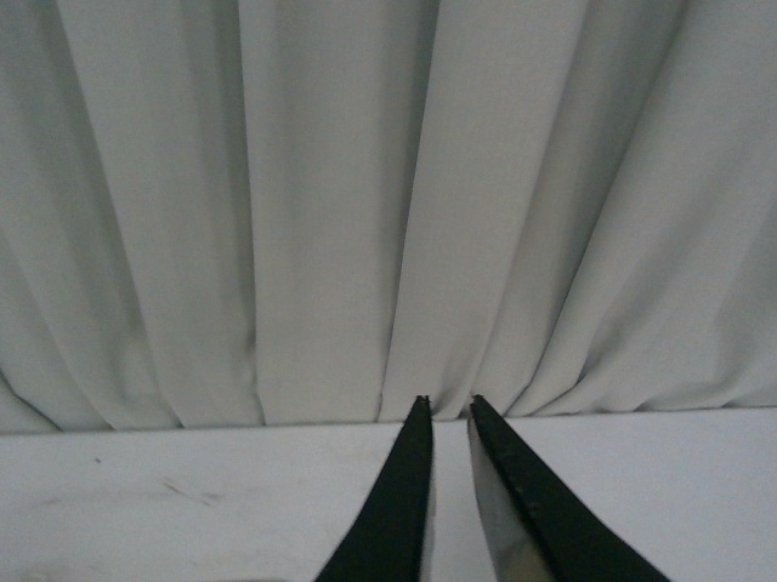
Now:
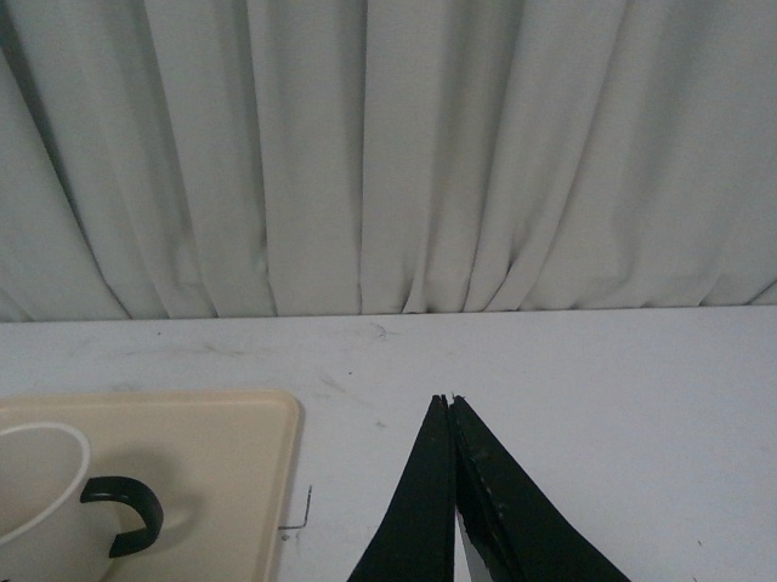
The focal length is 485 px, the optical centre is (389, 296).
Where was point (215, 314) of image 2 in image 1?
[178, 425]
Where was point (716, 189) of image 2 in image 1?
out of view
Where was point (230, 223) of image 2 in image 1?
[202, 325]
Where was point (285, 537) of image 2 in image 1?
out of view
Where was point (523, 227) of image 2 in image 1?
[612, 330]
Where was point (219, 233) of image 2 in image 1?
[185, 337]
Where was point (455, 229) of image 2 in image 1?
[520, 330]
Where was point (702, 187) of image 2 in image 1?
out of view
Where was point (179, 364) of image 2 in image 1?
[126, 520]
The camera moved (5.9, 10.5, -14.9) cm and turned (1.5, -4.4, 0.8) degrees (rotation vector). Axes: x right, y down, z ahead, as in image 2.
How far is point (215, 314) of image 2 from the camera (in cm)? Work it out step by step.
In image 1: (178, 425)
Lens distortion: small
Corrected for the turn = (178, 425) rotated by (-1.5, 4.4, -0.8) degrees = (221, 437)
Parallax in y = 437 - 314 = 123 px
Pixels from centre = 437 - 296 = 141 px
Depth = (focal length * move down - pixels from centre * move ahead) / parallax = (485 * 10.5 - 141 * (-14.9)) / 123 = (5092.5 - (-2100.9)) / 123 = 7193.4 / 123 = 58.5 cm
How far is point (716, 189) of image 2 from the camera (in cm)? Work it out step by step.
In image 1: out of view, so can't triangulate
Depth by eye ≈ 48.3 cm
